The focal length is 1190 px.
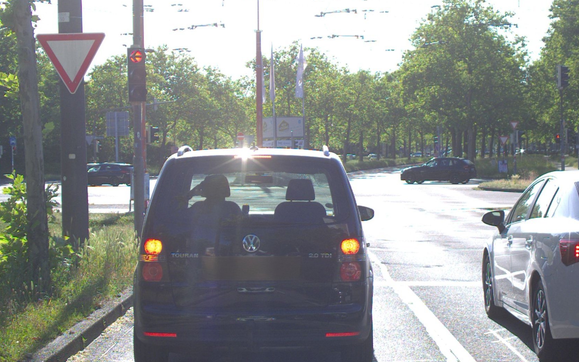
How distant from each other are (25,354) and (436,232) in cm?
1955

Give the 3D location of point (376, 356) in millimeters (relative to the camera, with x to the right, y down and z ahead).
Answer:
(618, 1238, 8431)

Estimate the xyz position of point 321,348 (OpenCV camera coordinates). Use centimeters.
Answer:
(21, 111, 796)

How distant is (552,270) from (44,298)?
17.5 feet

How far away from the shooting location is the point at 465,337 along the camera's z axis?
1035 centimetres

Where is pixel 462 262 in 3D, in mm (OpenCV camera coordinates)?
(2708, 1257, 18609)

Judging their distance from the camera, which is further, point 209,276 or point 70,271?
point 70,271

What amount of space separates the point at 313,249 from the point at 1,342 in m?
2.54

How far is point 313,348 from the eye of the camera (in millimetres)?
7963

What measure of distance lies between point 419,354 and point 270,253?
85.5 inches

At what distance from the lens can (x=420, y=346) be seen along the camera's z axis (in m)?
9.91

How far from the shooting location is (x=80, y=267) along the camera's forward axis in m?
12.5

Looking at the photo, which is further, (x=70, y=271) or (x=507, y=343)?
(x=70, y=271)

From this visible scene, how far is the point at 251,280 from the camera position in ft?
26.4

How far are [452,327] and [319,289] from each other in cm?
347

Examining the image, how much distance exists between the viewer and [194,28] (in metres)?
33.3

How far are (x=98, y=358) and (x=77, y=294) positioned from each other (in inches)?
115

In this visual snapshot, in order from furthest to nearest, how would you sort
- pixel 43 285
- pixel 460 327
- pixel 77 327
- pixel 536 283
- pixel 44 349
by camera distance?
pixel 43 285
pixel 460 327
pixel 77 327
pixel 536 283
pixel 44 349

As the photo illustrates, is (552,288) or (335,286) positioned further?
(552,288)

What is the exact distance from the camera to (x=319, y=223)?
8011 millimetres

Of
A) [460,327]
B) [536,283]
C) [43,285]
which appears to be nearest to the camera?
[536,283]

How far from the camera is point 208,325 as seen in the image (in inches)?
313

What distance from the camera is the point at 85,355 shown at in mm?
9303
